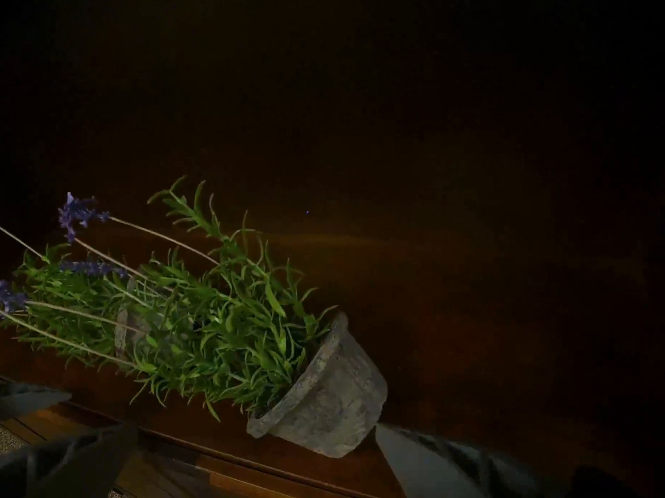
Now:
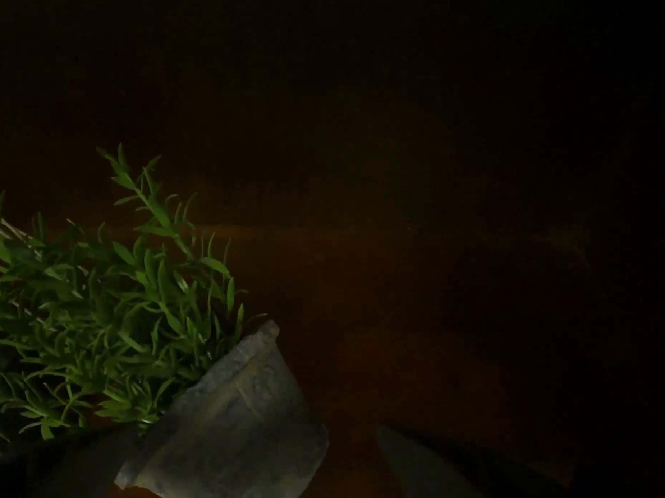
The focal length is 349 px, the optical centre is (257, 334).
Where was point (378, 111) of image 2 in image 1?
[465, 157]
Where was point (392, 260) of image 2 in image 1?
[474, 268]
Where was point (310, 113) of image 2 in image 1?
[415, 158]
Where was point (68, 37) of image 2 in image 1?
[254, 98]
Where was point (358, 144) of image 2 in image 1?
[450, 180]
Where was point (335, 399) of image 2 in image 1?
[414, 355]
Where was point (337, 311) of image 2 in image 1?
[425, 300]
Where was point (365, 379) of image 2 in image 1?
[440, 345]
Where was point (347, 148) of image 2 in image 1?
[442, 183]
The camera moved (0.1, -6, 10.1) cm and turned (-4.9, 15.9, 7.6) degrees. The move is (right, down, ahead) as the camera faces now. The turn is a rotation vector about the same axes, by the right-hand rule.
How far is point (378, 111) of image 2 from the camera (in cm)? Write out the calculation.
Match in image 1: (465, 157)
Lens distortion: too large to triangulate
Estimated depth ≈ 21.5 cm
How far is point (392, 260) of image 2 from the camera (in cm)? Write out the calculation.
Match in image 1: (474, 268)
Lens distortion: too large to triangulate
Estimated depth ≈ 27.5 cm
